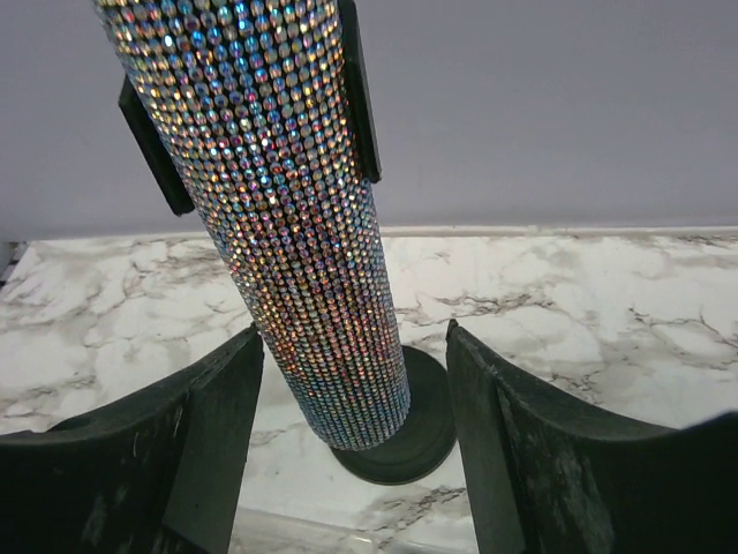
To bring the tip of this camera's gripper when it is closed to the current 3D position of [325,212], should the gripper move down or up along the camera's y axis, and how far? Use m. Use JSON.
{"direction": "up", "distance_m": 0.033}

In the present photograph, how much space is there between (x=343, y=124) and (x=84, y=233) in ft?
1.836

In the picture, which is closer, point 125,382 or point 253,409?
point 253,409

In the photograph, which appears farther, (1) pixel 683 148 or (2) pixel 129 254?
(2) pixel 129 254

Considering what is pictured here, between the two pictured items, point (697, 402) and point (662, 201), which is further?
point (662, 201)

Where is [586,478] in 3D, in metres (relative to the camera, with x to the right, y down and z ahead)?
(0.026, 0.024, 0.054)

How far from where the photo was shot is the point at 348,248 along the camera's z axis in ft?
0.318

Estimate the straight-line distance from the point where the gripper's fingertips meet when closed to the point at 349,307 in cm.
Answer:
4.4

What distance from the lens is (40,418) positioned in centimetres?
40.4

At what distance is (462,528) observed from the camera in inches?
12.28

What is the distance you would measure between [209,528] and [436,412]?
26.1cm

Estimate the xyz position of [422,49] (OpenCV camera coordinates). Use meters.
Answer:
(0.035, -0.160, 0.312)

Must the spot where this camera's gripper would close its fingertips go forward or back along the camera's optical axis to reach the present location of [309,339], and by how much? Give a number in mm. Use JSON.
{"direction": "back", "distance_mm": 39}

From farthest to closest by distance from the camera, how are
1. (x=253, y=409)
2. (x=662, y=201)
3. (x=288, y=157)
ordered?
(x=662, y=201), (x=253, y=409), (x=288, y=157)

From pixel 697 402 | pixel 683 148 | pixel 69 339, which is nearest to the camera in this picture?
pixel 697 402

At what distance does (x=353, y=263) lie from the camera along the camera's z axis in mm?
100

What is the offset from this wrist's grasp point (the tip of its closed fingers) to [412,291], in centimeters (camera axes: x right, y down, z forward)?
(4.3, -0.9, 27.3)

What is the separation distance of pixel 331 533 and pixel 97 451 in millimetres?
305

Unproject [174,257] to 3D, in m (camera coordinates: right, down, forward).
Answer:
(-0.213, -0.023, 0.487)

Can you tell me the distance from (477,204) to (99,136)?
35.4 cm

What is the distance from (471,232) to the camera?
450mm

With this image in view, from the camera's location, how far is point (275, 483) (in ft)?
1.134

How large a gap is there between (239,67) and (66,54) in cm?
36.7

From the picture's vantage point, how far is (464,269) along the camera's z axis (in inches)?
16.80

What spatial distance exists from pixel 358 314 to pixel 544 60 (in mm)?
284

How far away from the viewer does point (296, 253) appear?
0.302 feet

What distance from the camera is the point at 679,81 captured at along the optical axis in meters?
0.312
